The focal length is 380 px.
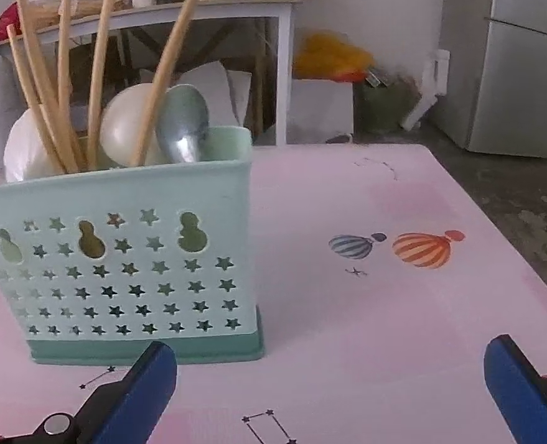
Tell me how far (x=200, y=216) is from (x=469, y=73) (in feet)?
6.580

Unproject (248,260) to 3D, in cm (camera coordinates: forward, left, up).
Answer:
(21.3, 1.4, -2.1)

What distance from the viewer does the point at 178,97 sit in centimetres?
23.1

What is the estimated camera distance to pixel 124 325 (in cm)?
23.2

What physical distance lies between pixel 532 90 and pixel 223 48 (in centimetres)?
166.2

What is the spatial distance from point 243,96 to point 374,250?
1.420 metres

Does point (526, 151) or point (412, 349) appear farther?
point (526, 151)

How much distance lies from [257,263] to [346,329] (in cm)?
10.8

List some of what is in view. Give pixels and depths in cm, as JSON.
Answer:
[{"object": "metal spoon", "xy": [183, 122], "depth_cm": 22.2}]

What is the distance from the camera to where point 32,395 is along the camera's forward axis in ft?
0.710

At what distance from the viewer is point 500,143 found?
1777mm

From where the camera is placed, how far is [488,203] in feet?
4.639

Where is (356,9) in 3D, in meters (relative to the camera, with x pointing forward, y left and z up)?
(1.979, -0.447, 1.266)

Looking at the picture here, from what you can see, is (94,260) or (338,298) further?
(338,298)

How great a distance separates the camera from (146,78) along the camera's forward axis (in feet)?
5.141

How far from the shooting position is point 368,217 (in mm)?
411

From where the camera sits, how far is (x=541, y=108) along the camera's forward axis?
1651 millimetres
